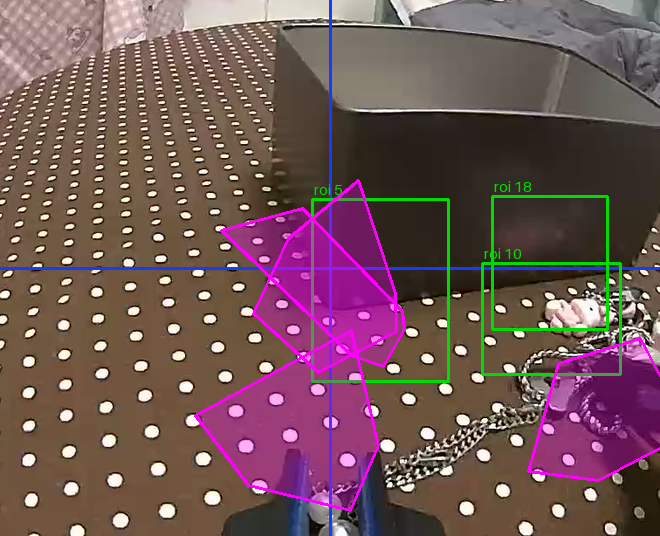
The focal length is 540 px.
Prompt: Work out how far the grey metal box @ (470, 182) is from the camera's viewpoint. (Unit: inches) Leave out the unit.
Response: 6.0

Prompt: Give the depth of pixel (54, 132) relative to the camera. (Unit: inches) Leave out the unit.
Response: 10.5

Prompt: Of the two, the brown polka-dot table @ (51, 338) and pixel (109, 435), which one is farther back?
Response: brown polka-dot table @ (51, 338)

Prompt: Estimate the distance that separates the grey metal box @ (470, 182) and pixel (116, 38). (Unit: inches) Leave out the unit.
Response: 37.5

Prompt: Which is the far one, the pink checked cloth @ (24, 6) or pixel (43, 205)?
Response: pink checked cloth @ (24, 6)

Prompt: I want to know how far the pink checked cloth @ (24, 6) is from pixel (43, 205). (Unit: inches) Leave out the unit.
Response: 36.2

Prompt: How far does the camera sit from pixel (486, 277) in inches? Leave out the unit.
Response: 7.1

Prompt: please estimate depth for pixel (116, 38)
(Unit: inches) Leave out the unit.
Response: 35.1

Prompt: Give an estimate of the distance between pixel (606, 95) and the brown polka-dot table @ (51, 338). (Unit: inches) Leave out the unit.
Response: 9.5

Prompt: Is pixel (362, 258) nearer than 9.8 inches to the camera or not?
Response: yes

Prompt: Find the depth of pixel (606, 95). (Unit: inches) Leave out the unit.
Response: 8.4

